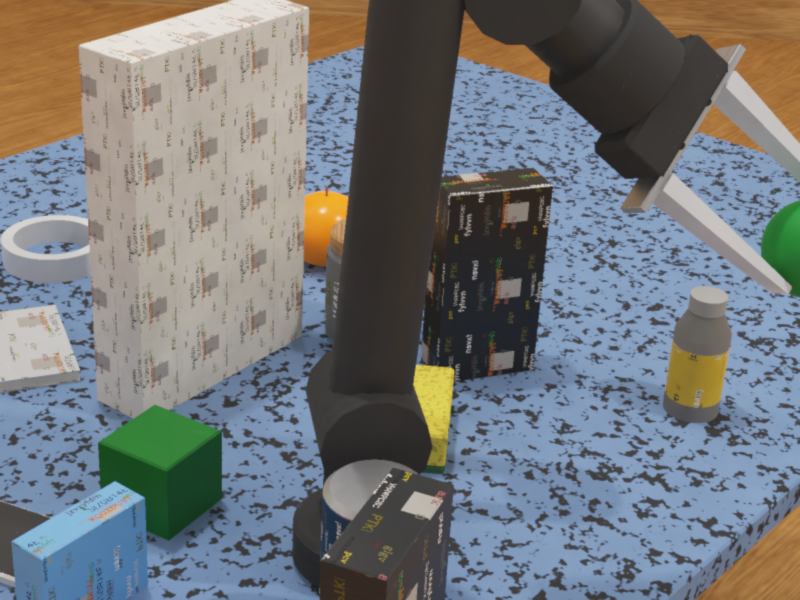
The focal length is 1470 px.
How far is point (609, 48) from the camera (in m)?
0.864
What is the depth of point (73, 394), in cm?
119.9
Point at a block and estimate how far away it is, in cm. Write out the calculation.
Pixel: (165, 467)
Edges: (130, 421), (202, 513)
Span in pixels = √((202 - 130)² + (513 - 421)²) = 117 px
True span ≈ 8.4 cm
Distance = focal length × true span / span in pixels = 1470 × 8.4 / 117 = 105.5 cm
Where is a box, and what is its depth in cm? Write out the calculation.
Pixel: (195, 197)
Edges: (192, 12), (212, 385)
Span in pixels = √((212 - 192)² + (385 - 12)²) = 374 px
True span ≈ 30.4 cm
Distance = focal length × true span / span in pixels = 1470 × 30.4 / 374 = 119.5 cm
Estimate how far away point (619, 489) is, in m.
1.120
